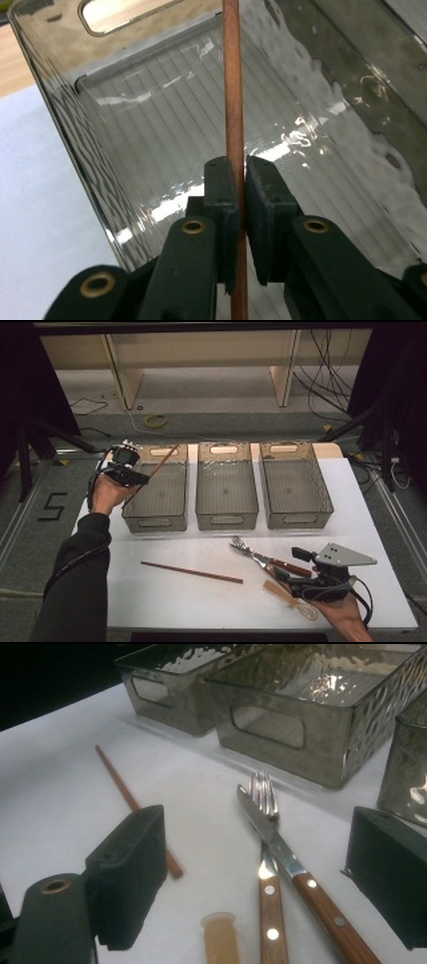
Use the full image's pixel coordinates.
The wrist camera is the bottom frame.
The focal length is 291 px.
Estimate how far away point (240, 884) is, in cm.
19.9
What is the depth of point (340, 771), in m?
0.237
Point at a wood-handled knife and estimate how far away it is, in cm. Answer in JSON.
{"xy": [311, 889], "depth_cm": 17.4}
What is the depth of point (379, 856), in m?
0.085
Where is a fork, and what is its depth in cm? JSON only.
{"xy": [266, 795], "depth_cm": 26.0}
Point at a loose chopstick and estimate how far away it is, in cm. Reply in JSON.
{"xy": [131, 800], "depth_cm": 28.1}
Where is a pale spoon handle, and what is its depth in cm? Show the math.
Pixel: (219, 937)
Edges: (205, 940), (236, 936)
Apparent size = √((236 − 205)² + (940 − 936)²) = 31 px
Actual size ≈ 1.8 cm
Depth = focal length × actual size ÷ apparent size = 291 × 1.8 ÷ 31 = 16.9 cm
